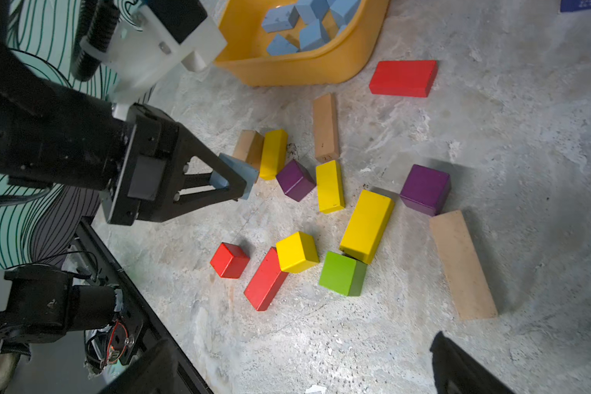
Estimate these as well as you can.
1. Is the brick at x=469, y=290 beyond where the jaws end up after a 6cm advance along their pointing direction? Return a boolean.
true
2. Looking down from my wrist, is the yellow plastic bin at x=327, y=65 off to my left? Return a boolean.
false
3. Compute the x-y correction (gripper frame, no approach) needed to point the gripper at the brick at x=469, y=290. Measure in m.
right by 0.126m; down by 0.051m
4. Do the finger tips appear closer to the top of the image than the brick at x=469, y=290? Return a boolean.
false
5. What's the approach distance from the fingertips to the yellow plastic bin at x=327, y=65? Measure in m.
0.257m
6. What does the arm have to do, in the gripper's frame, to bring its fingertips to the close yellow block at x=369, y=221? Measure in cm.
right by 6.6cm; down by 3.4cm; forward by 14.9cm
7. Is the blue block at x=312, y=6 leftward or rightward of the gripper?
right
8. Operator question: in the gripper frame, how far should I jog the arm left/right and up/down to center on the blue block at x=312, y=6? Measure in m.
right by 0.017m; up by 0.154m
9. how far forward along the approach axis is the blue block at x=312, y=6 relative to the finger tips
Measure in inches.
14.1in
